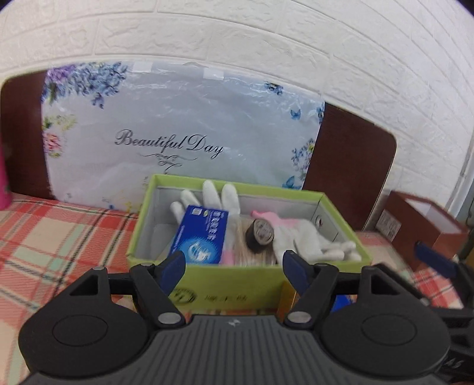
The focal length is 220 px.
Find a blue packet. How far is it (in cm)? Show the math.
Location: (201, 230)
Edges: (177, 231), (223, 239)
Apparent size = sqrt((223 - 177)^2 + (239 - 231)^2) = 47 px
Physical size ≈ 5.6 cm
Depth = focal length * physical size / apparent size = 220 * 5.6 / 47 = 26.2 cm
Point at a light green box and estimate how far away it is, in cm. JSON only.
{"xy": [206, 286], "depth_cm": 20.3}
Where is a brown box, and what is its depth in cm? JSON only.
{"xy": [408, 218], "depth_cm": 37.8}
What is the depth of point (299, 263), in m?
0.113
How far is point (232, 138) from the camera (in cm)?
33.3
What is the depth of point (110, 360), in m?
0.038
